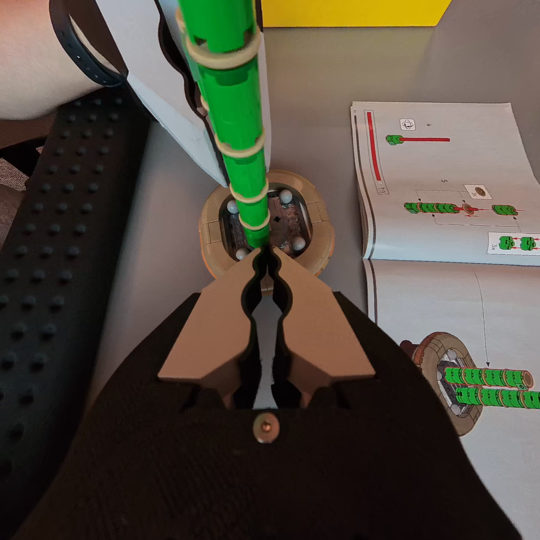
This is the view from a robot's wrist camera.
Could you figure out which of point x=359, y=378 and point x=168, y=261 is farther away? Answer: point x=168, y=261
Estimate the distance between the camera and point x=282, y=245. (Unit: meters) Leave out the unit. Answer: 0.159
By what amount is point x=353, y=151 deeper than point x=456, y=288 (meters)? Leave out the unit. Answer: 0.049
Is point x=51, y=373 out past 0.096 m from the camera? Answer: Yes
